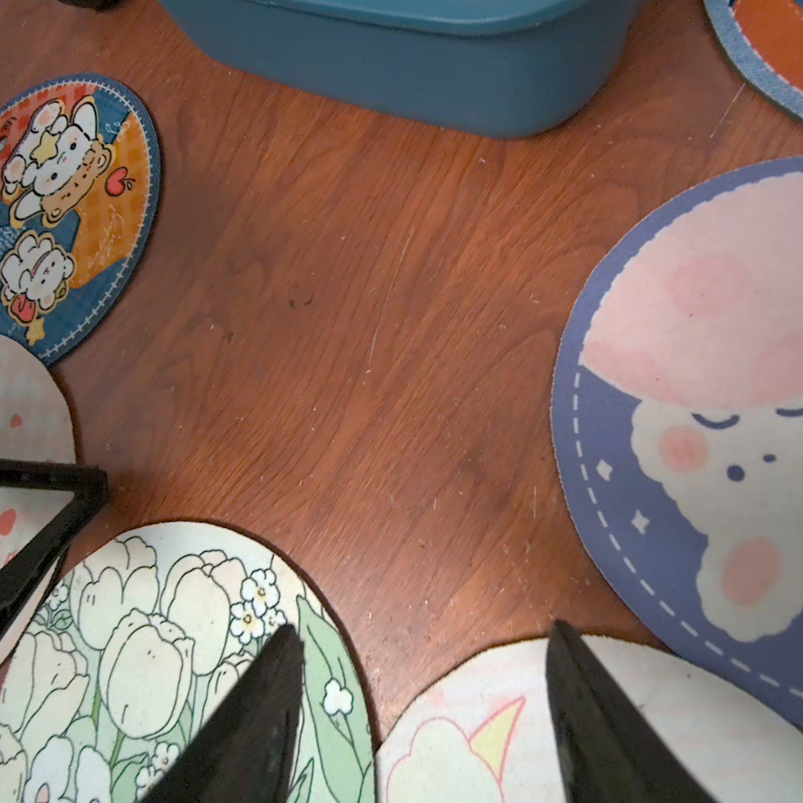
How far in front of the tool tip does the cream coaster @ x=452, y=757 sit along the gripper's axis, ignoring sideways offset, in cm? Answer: about 2.3 centimetres
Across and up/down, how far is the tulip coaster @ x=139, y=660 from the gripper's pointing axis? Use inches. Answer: left 4.8 inches / down 3.5 inches
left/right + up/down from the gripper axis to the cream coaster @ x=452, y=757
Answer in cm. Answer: right 0.7 centimetres / down 8.3 centimetres
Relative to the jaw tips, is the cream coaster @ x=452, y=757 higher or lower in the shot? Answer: lower
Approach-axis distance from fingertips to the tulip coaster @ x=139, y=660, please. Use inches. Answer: about 2.3 inches
